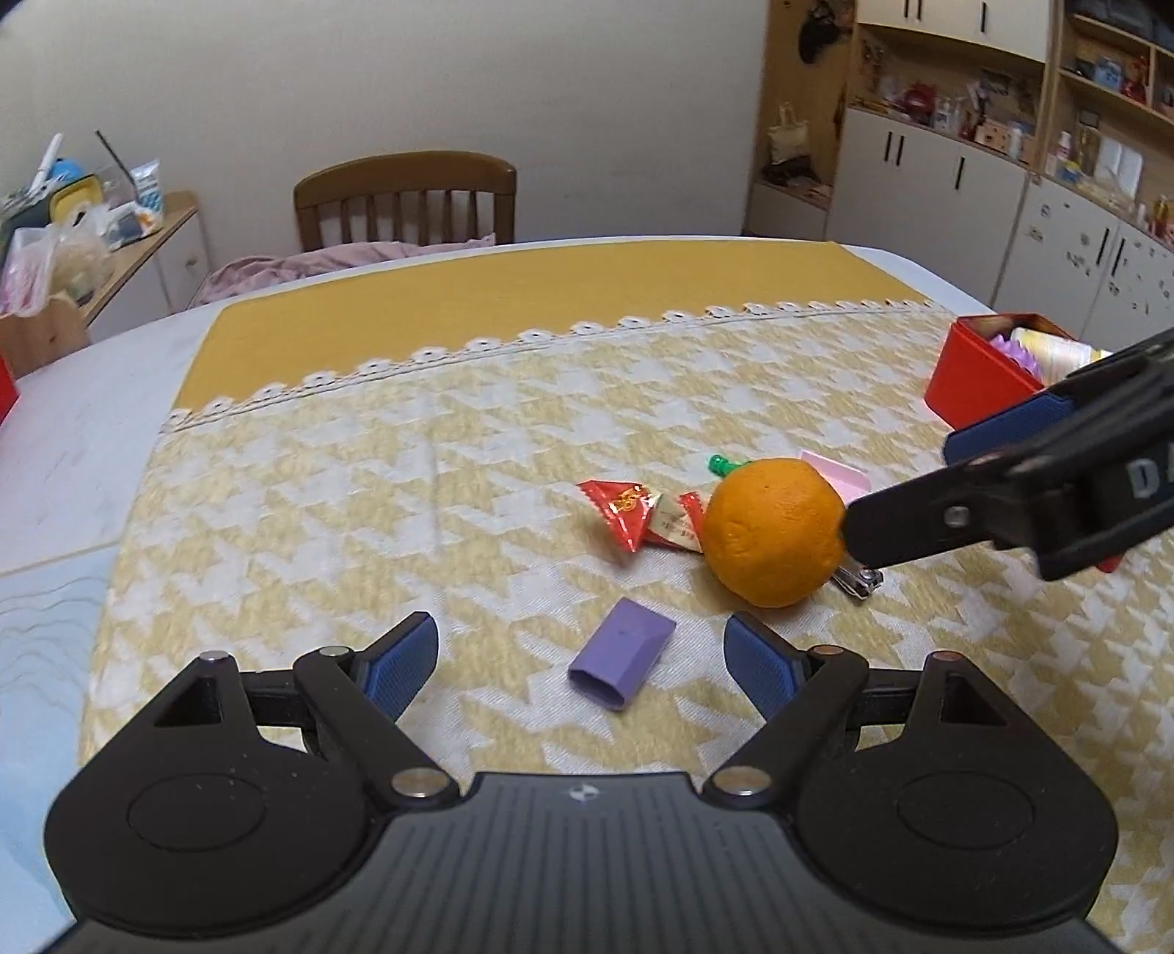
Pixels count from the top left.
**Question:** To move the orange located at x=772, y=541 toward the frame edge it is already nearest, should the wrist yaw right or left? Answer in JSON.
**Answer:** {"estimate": "left"}

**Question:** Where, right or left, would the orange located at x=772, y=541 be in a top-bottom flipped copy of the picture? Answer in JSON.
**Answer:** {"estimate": "right"}

